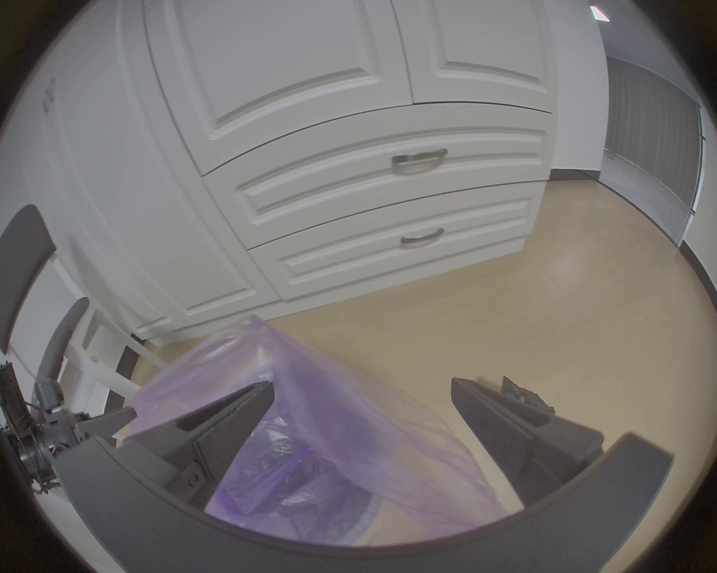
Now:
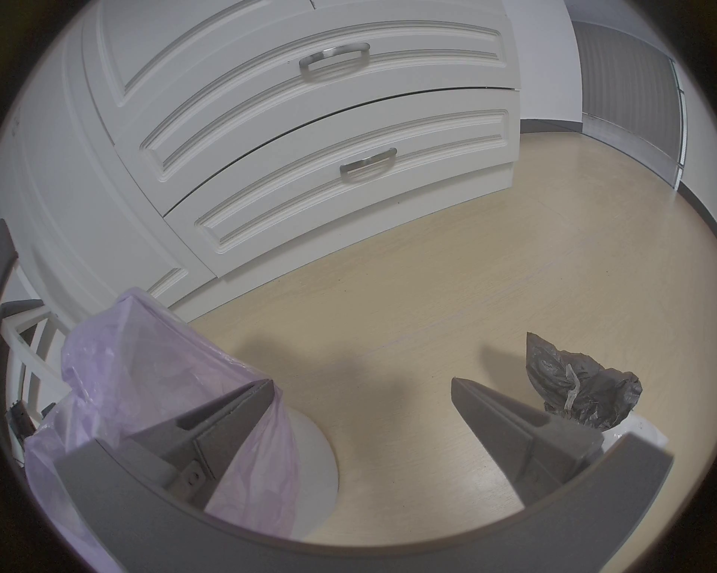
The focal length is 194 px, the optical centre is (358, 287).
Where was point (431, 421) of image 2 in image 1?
[444, 419]
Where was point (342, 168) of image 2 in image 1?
[402, 239]
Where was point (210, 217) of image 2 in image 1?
[291, 257]
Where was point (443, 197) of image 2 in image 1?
[467, 259]
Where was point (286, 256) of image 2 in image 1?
[342, 290]
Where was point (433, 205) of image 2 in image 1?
[458, 264]
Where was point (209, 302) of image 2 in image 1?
[266, 315]
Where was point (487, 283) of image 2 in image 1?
[488, 336]
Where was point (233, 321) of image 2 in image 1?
[291, 335]
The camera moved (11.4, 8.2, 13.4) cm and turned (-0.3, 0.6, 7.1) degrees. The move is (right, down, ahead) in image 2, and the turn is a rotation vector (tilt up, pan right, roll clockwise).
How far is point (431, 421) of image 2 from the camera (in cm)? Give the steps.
Same point in image 1: (444, 419)
Lens distortion: too large to triangulate
Estimated depth ≈ 18.8 cm
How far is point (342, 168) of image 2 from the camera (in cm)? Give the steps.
Same point in image 1: (402, 239)
Lens distortion: too large to triangulate
Estimated depth ≈ 30.6 cm
